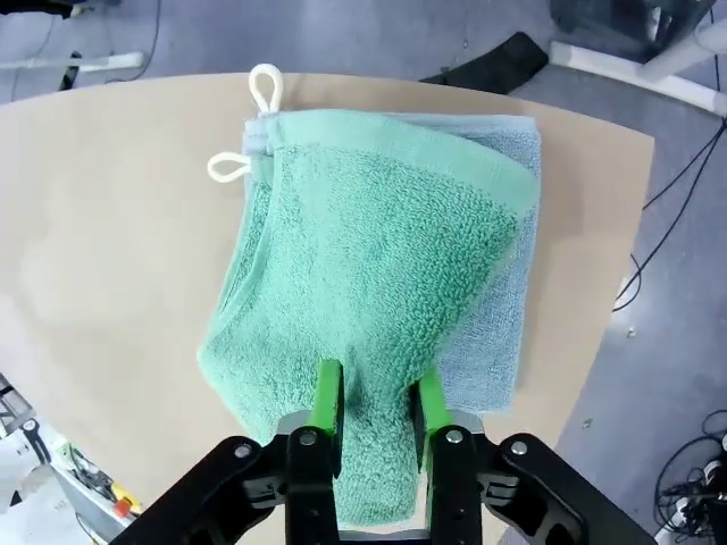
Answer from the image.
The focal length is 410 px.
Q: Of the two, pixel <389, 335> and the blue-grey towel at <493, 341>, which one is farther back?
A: the blue-grey towel at <493, 341>
